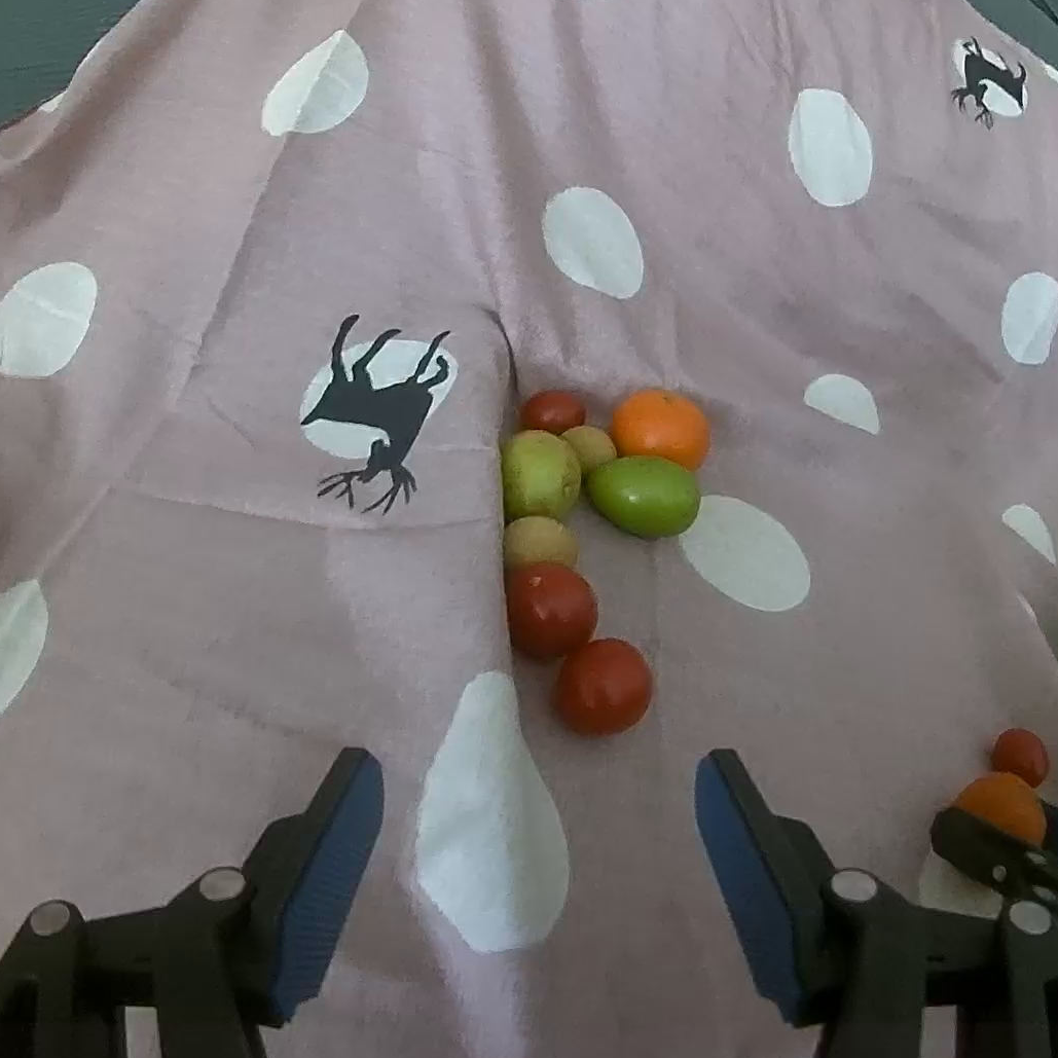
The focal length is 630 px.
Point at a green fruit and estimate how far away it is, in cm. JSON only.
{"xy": [652, 497], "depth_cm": 24.2}
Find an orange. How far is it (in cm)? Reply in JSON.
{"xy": [658, 423], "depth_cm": 26.0}
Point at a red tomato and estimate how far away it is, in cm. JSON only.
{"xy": [600, 692], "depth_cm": 17.9}
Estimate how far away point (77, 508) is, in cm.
19.4
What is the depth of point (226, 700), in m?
0.163
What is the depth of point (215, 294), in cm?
23.5
